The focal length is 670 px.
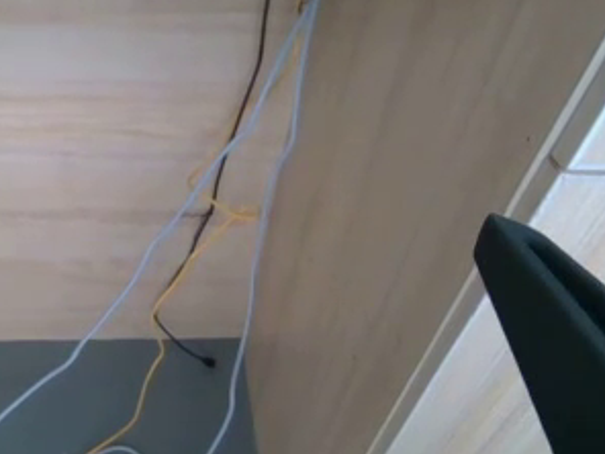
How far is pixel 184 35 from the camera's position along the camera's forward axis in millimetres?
812

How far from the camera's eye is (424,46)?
56.5 cm

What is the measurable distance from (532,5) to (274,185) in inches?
23.00

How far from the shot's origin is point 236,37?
0.83 metres

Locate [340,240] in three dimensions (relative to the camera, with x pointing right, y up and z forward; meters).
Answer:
(0.035, -0.016, 0.733)

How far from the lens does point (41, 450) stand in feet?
3.30

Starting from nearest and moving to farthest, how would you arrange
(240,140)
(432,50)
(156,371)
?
(432,50)
(240,140)
(156,371)

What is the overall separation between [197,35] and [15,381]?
646mm

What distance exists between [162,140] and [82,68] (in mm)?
143

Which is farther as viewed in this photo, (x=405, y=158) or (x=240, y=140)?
(x=240, y=140)

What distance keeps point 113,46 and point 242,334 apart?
0.58 meters

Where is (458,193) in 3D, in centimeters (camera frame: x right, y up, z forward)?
(10.4, 2.2, 51.1)

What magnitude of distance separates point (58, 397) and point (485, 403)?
750 millimetres

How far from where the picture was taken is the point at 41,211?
0.95 meters

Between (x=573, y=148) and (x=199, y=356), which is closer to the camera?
(x=573, y=148)

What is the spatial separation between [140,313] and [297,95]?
1.582 ft

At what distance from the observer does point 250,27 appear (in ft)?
2.70

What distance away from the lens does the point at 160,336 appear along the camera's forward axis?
1183 mm

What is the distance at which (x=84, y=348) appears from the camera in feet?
3.73

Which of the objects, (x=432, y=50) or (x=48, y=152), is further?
(x=48, y=152)

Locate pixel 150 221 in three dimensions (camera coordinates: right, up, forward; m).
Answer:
(-0.226, 0.006, 1.002)

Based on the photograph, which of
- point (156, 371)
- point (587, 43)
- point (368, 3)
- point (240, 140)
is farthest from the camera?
point (156, 371)

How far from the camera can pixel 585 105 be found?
1.268ft
